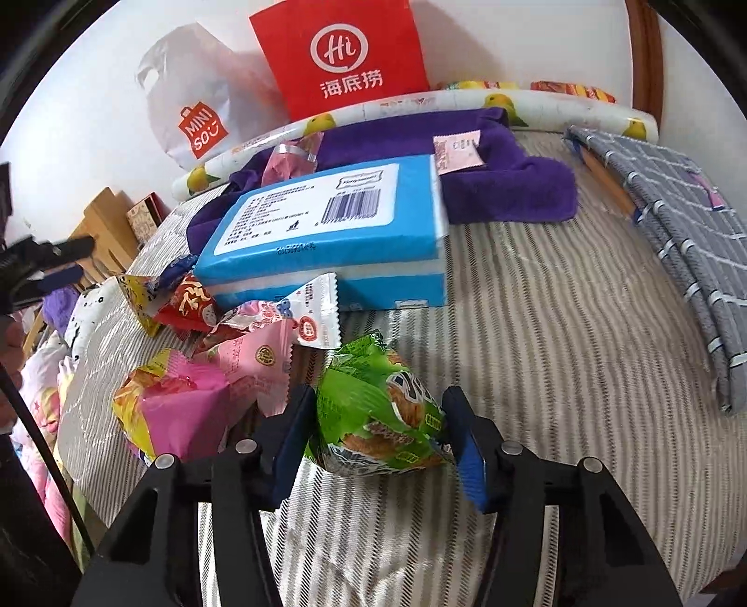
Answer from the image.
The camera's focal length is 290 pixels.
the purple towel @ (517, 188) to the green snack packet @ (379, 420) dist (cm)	19
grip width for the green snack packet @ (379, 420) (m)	0.04
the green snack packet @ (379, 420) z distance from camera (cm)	8
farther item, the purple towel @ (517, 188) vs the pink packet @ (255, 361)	purple towel
